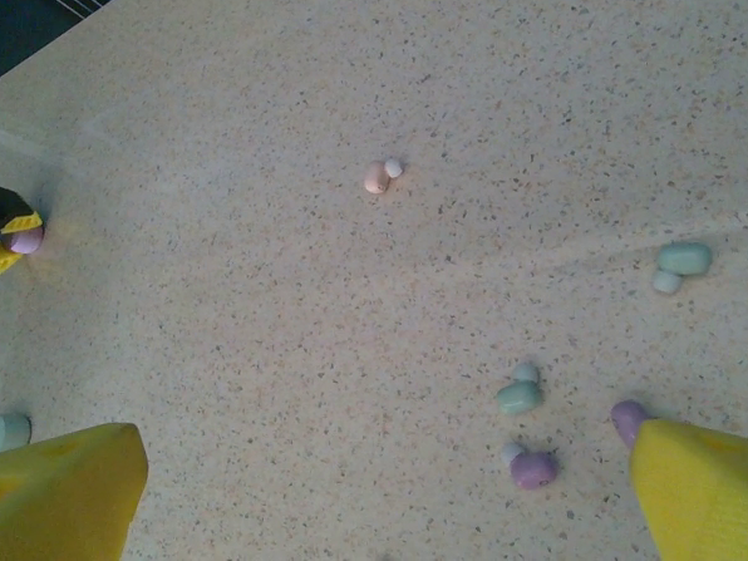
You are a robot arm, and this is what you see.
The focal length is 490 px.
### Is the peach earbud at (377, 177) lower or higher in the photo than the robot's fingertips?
Higher.

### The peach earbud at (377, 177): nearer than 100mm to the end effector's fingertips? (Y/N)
N.

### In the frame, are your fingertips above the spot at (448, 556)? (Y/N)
Y.

